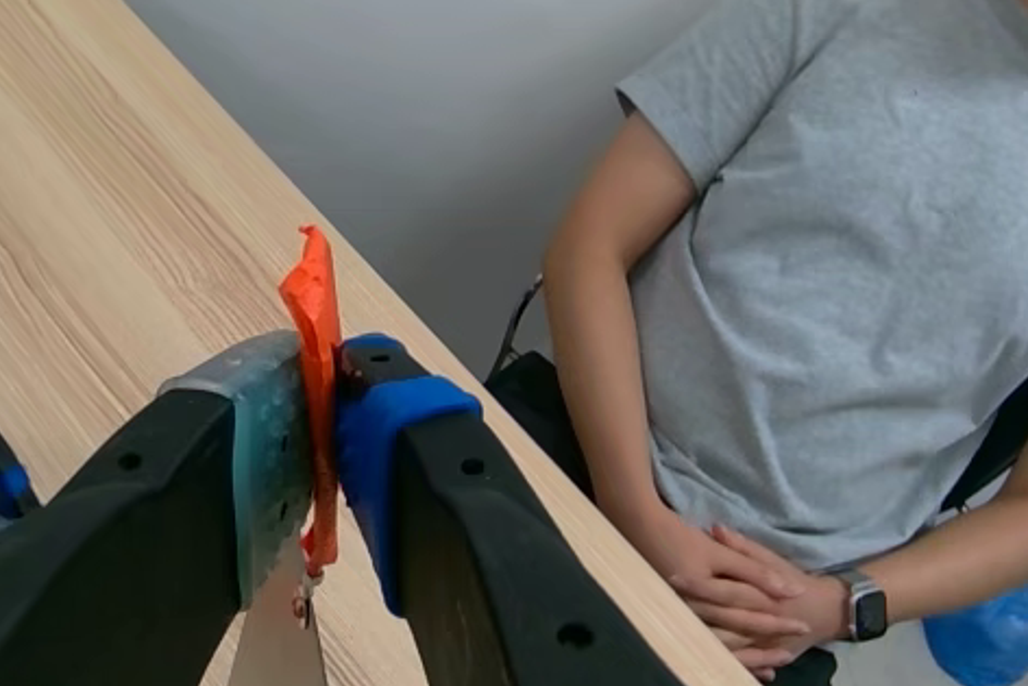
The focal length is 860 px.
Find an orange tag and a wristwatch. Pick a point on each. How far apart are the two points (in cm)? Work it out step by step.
Orange tag: at (321, 362), depth ≈ 12.1 cm
Wristwatch: at (867, 619), depth ≈ 72.2 cm
Gap across the image ≈ 46.6 cm
Depth gap = 72.2 − 12.1 = 60.1 cm
Distance = √(gap across the image² + depth gap²) = √(46.6² + 60.1²) = 76.0 cm
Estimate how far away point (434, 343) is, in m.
0.597
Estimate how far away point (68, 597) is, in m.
0.071
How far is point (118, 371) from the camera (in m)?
0.485
